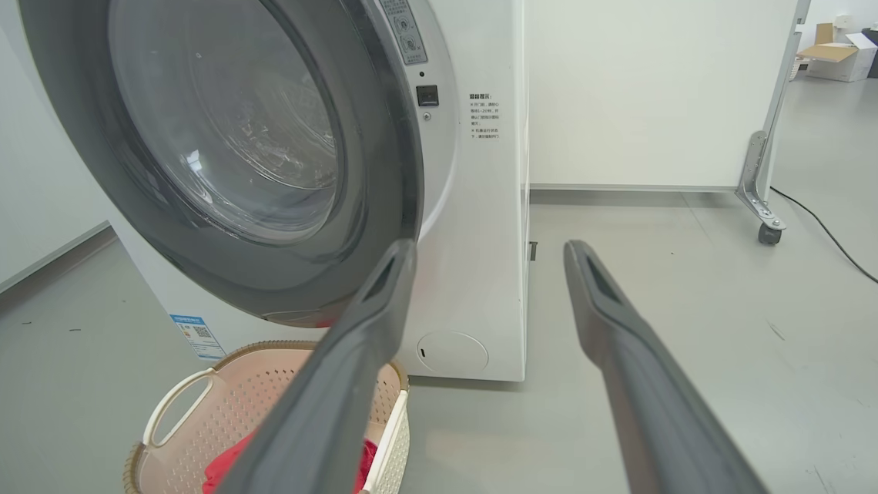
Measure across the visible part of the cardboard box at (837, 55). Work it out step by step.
Physical size ≈ 37.9 cm
Endpoints: (810, 47), (870, 65)
Apparent size = √((870 − 810)² + (65 − 47)²) = 63 px
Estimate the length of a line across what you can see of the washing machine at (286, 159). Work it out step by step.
Physical size ≈ 51.3 cm
Endpoints: (83, 159), (527, 159)
Apparent size = 527 − 83 = 444 px
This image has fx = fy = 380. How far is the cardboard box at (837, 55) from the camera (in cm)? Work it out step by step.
Depth = focal length × physical size ÷ apparent size = 380 × 37.9 ÷ 63 = 228.6 cm
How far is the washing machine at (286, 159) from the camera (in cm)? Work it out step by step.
Depth = focal length × physical size ÷ apparent size = 380 × 51.3 ÷ 444 = 43.9 cm
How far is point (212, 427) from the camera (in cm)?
48.8
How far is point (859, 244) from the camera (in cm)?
85.0
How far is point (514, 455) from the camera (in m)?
0.519
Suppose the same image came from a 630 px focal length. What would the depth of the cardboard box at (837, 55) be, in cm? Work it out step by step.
Depth = focal length × physical size ÷ apparent size = 630 × 37.9 ÷ 63 = 379.0 cm
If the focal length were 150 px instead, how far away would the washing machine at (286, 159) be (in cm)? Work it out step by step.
Depth = focal length × physical size ÷ apparent size = 150 × 51.3 ÷ 444 = 17.3 cm
